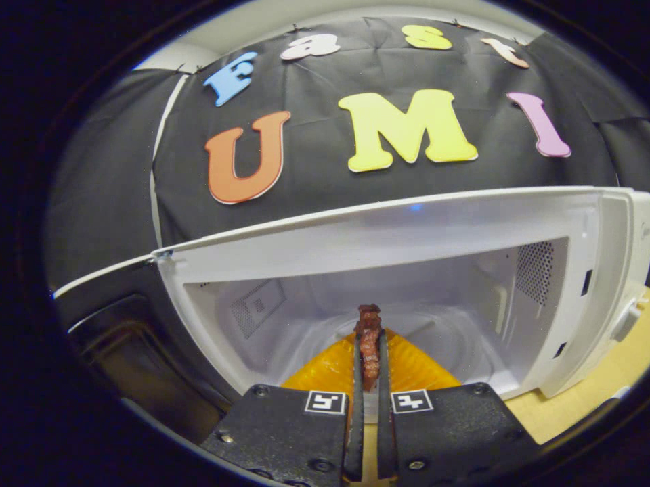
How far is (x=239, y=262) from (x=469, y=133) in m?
0.636

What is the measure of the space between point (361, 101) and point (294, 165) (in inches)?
11.77

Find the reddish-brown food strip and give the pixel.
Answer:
(369, 339)

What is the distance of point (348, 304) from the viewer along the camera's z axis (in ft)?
1.289

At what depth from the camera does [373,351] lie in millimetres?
108

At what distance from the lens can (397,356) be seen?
102 mm

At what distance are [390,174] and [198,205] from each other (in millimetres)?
528

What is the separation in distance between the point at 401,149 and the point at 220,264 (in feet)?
1.762

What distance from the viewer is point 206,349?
0.502 ft

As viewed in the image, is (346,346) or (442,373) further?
(346,346)

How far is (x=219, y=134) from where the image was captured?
53.1 cm

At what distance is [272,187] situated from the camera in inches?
21.71

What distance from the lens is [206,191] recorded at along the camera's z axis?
0.528m

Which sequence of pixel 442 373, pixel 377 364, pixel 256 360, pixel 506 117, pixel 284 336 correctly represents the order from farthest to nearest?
pixel 506 117
pixel 284 336
pixel 256 360
pixel 377 364
pixel 442 373

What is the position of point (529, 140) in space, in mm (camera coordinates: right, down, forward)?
(567, -358, 342)

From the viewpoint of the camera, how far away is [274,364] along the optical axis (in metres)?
0.233

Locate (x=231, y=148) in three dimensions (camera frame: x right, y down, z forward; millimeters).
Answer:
(-287, -311, 540)

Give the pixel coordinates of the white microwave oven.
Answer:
(399, 270)

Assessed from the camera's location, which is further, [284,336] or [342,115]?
[342,115]
